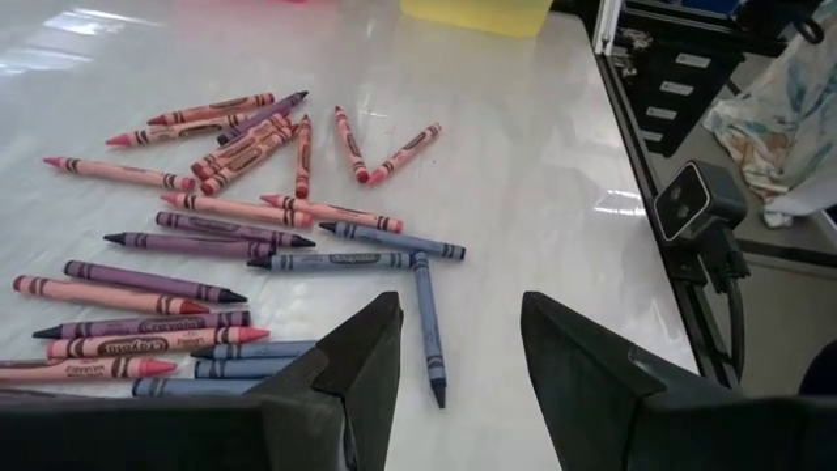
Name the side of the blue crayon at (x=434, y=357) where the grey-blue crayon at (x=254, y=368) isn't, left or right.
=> Right
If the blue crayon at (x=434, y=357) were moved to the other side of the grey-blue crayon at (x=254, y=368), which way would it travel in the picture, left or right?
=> Left
